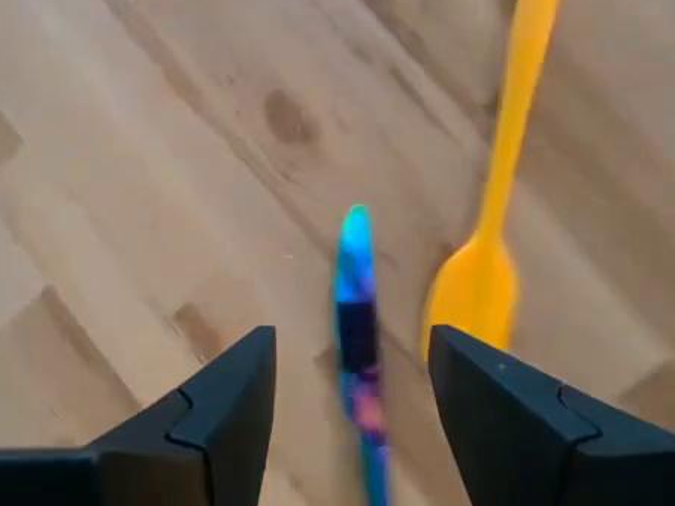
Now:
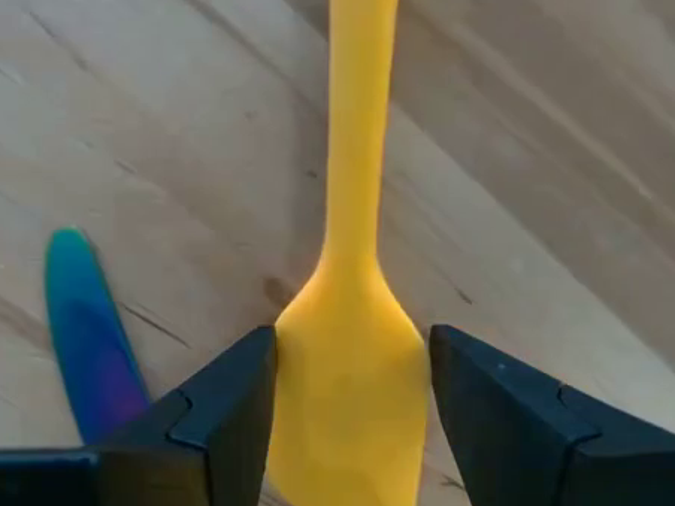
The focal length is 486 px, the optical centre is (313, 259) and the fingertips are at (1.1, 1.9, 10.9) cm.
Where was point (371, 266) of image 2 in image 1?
[498, 243]
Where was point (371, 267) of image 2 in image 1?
[498, 244]
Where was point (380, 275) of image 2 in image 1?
[503, 249]
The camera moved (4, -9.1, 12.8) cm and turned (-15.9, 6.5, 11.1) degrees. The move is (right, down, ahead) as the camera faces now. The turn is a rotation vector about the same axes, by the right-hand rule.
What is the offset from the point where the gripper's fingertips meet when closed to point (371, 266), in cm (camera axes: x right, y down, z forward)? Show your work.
Same point in image 1: (498, 243)
Lens distortion: small
Without the rotation = (498, 243) rotated by (15.9, -6.5, -11.1) degrees = (426, 75)
Disparity in y = 75 - 266 = -191 px
Pixels from centre = 75 - 259 = -184 px
Depth = (focal length * move down - pixels from centre * move ahead) / disparity = (486 * (-9.1) - (-184) * 12.8) / (-191) = (-4422.6 - (-2355.2)) / (-191) = -2067.4 / (-191) = 10.8 cm
Right of the camera = (x - centre x) * depth / focal length = (371 - 313) * 10.8 / 486 = 1.3 cm
Down from the camera = (y - centre y) * depth / focal length = (266 - 259) * 10.8 / 486 = 0.2 cm
Offset = (right, down, depth) - fingertips = (1.3, 0.2, 10.8) - (1.1, 1.9, 10.9) = (0.2, -1.7, -0.1) cm
Is that point where the fingertips would close? maybe
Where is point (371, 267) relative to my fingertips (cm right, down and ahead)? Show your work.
Same point in image 1: (498, 244)
Lens distortion: small
Without the rotation = (498, 244) rotated by (15.9, -6.5, -11.1) degrees = (426, 76)
Disparity in y = 76 - 267 = -191 px
Pixels from centre = 76 - 259 = -183 px
Depth = (focal length * move down - pixels from centre * move ahead) / disparity = (486 * (-9.1) - (-183) * 12.8) / (-191) = (-4422.6 - (-2342.4)) / (-191) = -2080.2 / (-191) = 10.9 cm
Right of the camera = (x - centre x) * depth / focal length = (371 - 313) * 10.9 / 486 = 1.3 cm
Down from the camera = (y - centre y) * depth / focal length = (267 - 259) * 10.9 / 486 = 0.2 cm
Offset = (right, down, depth) - fingertips = (1.3, 0.2, 10.9) - (1.1, 1.9, 10.9) = (0.2, -1.7, 0.0) cm
Is that point where the fingertips would close? maybe
